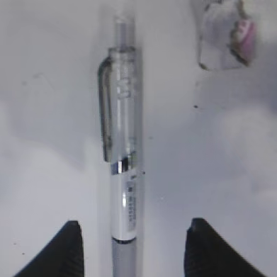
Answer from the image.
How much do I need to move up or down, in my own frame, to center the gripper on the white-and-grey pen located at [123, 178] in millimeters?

3 mm up.

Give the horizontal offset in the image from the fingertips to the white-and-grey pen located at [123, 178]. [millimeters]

3 mm to the left.

